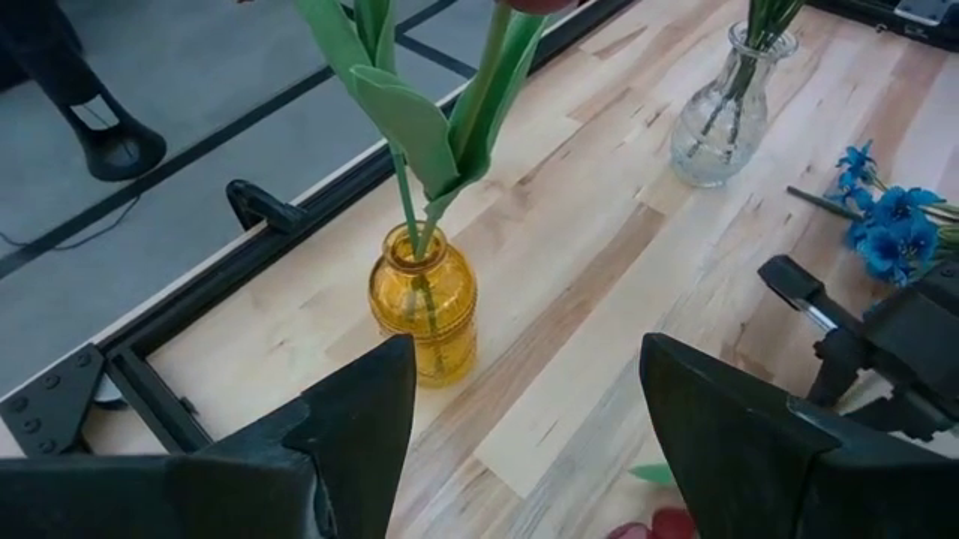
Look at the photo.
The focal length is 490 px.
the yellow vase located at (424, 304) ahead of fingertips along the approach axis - 15 cm
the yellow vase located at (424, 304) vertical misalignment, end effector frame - down: 5 cm
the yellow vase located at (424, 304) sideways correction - left: 4 cm
